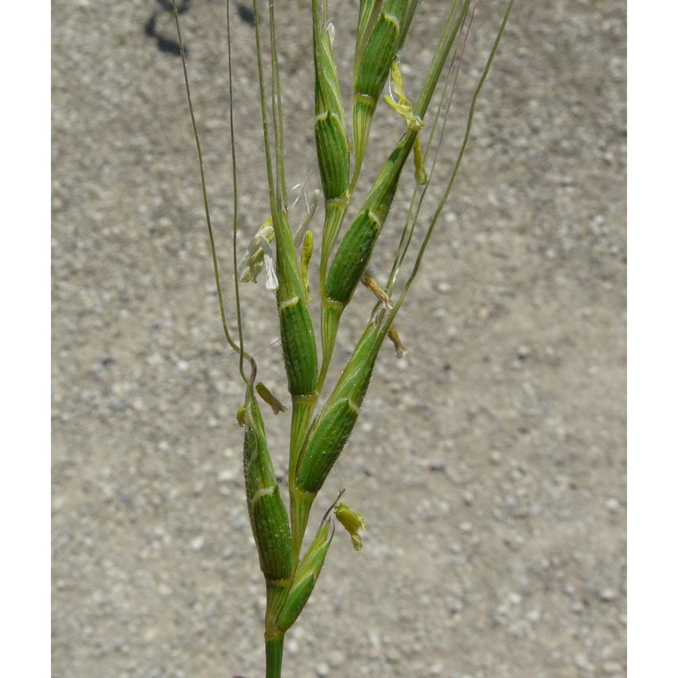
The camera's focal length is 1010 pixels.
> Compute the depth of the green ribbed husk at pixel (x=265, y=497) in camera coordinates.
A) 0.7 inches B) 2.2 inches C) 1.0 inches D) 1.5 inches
B
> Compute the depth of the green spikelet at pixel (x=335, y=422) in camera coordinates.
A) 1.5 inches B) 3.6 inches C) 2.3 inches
C
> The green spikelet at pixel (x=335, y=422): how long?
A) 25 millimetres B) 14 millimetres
B
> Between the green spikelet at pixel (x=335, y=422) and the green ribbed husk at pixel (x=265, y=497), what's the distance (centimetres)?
0.6 centimetres.
